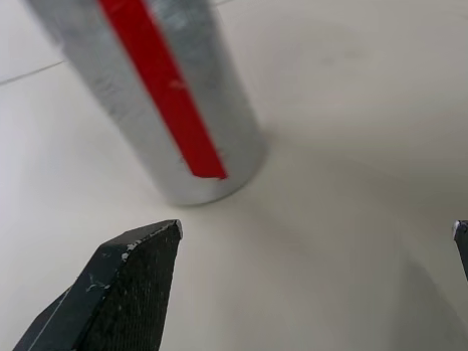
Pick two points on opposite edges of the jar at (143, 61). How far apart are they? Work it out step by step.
Real size ~ 4.2 cm
Opposite edges: (95, 96), (212, 12)
Size in pixels = sqrt((212 - 95)**2 + (96 - 12)**2) = 144 px
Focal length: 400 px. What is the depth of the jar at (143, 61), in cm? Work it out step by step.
Distance from the camera = focal length * real size / size in pixels = 400 * 4.2 / 144 = 11.7 cm
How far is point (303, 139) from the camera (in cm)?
15.4
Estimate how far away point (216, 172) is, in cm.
13.8
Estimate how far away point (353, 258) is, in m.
0.12
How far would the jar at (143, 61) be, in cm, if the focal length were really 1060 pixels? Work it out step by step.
Distance from the camera = focal length * real size / size in pixels = 1060 * 4.2 / 144 = 30.9 cm
